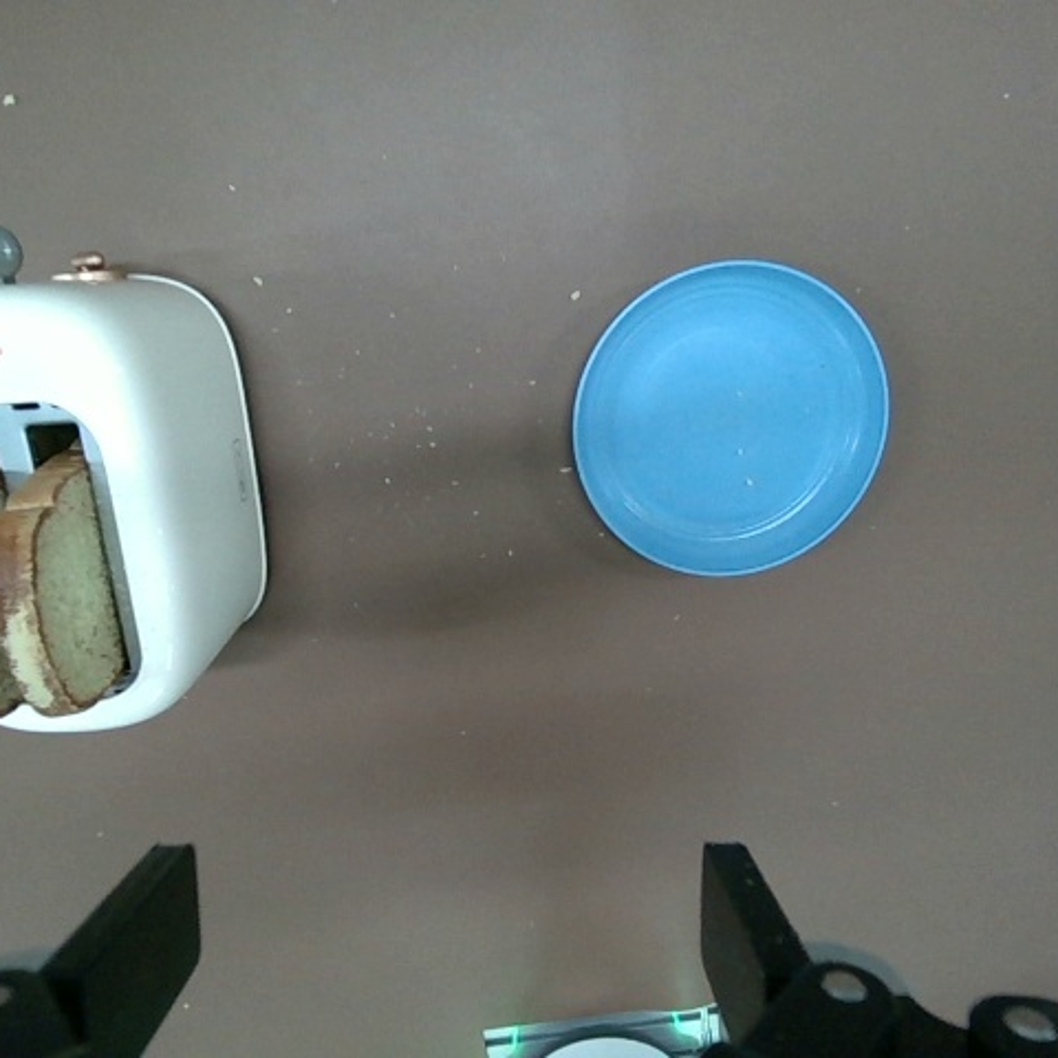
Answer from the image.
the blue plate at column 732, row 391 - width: 196 mm
